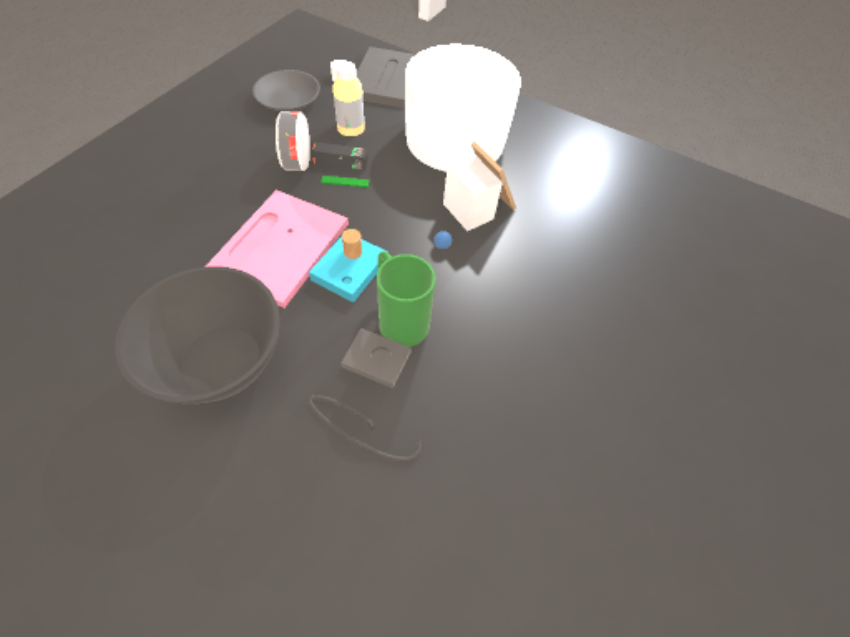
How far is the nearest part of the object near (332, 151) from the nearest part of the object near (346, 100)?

5.5 cm

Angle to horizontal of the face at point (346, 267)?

1°

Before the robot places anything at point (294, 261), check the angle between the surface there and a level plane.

0°

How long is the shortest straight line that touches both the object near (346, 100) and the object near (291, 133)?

6.0 cm

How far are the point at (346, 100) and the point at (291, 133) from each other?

12.2 cm

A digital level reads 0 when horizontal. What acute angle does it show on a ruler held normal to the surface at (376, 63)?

89°

